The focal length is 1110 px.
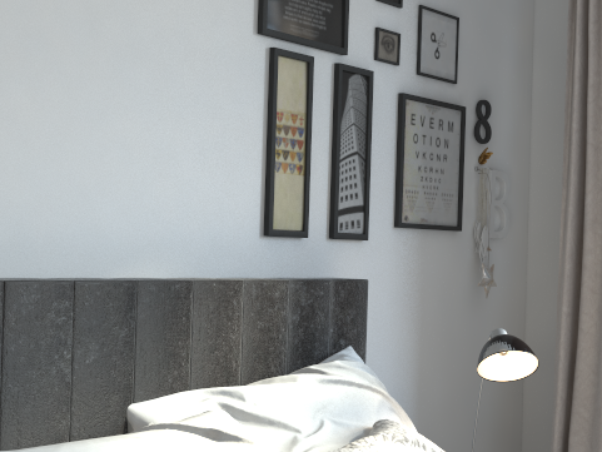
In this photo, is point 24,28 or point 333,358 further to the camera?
point 333,358

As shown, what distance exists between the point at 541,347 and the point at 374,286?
96 centimetres

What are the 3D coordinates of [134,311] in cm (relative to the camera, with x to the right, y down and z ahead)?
(-36, 18, 241)

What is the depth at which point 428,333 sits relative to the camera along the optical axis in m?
3.57

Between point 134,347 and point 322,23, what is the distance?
3.84ft

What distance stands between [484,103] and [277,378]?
5.04 feet

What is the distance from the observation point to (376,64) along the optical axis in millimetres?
3332

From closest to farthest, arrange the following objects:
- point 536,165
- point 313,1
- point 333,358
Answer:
point 333,358
point 313,1
point 536,165

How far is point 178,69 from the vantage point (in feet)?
8.91

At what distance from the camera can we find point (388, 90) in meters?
3.38

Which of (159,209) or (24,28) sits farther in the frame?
(159,209)

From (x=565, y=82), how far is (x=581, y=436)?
1.27 metres

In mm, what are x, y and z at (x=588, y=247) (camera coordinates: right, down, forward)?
(944, 70, 3612)

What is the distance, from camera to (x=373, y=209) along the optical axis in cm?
333

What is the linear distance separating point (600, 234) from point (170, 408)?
1764 millimetres

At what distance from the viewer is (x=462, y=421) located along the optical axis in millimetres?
3729

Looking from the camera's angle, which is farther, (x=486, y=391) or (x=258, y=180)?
(x=486, y=391)

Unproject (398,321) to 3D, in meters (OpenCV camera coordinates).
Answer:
(0.30, 0.30, 3.44)

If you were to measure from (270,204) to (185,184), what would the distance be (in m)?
0.30

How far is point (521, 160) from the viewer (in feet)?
13.2

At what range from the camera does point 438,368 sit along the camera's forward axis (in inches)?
142

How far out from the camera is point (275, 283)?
275cm

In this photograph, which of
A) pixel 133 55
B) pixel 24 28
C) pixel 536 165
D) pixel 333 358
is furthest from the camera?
pixel 536 165
